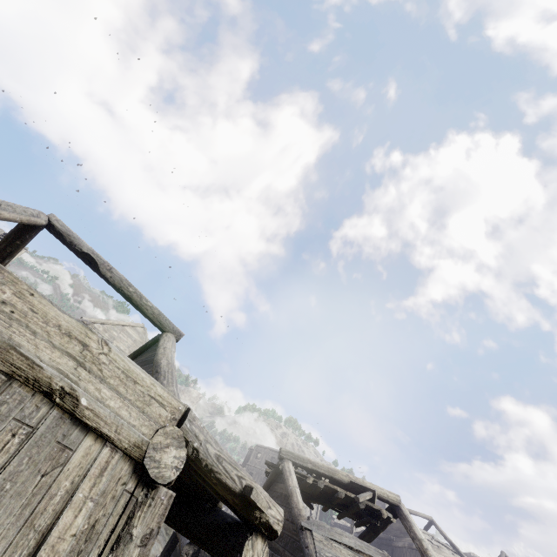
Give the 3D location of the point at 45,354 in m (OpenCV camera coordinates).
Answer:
(-2.59, 0.85, 3.10)

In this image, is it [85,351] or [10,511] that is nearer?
[10,511]

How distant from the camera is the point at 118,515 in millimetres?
3098

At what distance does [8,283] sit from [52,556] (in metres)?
2.76

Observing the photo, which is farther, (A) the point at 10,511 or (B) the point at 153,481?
(B) the point at 153,481

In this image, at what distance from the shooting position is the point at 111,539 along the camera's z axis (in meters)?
3.00

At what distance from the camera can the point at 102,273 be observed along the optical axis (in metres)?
8.12

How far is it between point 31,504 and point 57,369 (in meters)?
1.25

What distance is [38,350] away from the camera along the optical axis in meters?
3.07

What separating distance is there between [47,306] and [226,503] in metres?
3.84

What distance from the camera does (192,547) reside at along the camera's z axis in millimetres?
8789

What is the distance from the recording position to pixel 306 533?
24.5 feet

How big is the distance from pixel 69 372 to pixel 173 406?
136 centimetres

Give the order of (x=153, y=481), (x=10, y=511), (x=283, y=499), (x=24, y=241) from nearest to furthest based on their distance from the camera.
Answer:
(x=10, y=511), (x=153, y=481), (x=24, y=241), (x=283, y=499)

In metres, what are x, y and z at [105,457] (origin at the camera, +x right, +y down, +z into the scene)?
(-1.97, 2.04, 3.18)

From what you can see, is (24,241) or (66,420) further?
(24,241)

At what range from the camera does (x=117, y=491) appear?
317 centimetres

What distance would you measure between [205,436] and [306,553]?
225 inches

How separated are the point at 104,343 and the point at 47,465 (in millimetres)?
1317

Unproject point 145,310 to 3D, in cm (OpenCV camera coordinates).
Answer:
(-404, 97, 848)

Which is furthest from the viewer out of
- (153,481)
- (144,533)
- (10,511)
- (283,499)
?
(283,499)

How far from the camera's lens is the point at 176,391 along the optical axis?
4.57 meters

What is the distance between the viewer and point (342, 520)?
44.3 metres
